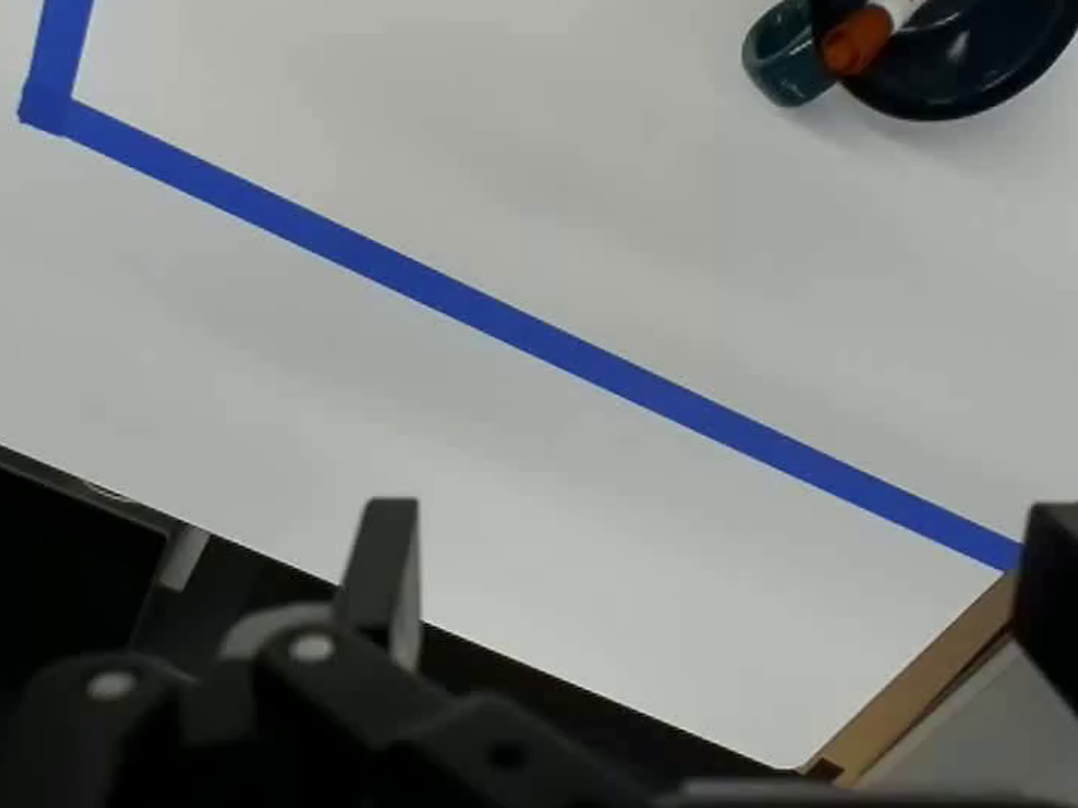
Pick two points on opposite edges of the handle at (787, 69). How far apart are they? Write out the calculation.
Real size ≈ 4.6 cm
Edges: (769, 9), (798, 104)
Size in pixels = √((798 - 769)² + (104 - 9)²) = 99 px
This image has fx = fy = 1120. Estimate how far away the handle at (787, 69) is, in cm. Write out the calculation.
Depth = focal length · real size / size in pixels = 1120 · 4.6 / 99 = 52.0 cm
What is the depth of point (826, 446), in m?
0.644
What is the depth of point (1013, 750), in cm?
184.6
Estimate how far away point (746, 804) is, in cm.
9.5
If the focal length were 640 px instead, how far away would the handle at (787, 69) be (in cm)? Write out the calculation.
Depth = focal length · real size / size in pixels = 640 · 4.6 / 99 = 29.7 cm
